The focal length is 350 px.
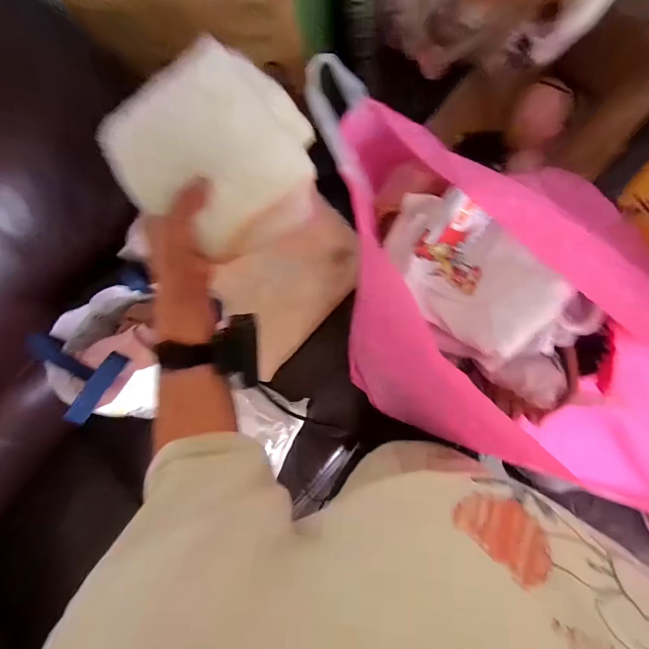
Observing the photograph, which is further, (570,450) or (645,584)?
(570,450)

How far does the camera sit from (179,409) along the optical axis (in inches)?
12.85

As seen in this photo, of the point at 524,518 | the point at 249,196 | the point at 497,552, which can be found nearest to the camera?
the point at 497,552

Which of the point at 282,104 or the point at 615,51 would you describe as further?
the point at 615,51

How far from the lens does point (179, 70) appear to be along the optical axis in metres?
0.316

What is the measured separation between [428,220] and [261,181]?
0.196 meters

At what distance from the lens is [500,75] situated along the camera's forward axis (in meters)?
0.712

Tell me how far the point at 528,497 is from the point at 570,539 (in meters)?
0.026

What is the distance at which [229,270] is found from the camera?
0.627 meters

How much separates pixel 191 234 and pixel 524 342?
0.374m

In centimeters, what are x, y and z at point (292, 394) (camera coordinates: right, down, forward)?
(-6.6, 14.2, 71.2)

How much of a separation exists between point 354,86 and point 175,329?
32.9 centimetres

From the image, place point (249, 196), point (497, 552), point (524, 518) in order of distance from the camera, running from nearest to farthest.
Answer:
point (497, 552)
point (524, 518)
point (249, 196)

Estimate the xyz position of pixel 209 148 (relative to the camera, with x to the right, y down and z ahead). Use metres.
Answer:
(-0.110, -0.168, 0.333)

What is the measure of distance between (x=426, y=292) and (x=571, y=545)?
0.875ft

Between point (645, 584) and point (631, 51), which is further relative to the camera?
point (631, 51)

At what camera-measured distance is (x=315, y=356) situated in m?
0.706

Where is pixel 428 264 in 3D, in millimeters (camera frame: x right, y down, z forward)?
(121, -69, 404)

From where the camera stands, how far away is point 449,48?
625mm

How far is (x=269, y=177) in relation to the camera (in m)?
0.383

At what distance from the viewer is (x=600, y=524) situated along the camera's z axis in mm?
741

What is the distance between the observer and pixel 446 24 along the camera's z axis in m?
0.594

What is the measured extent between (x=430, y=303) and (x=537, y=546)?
26.5 centimetres
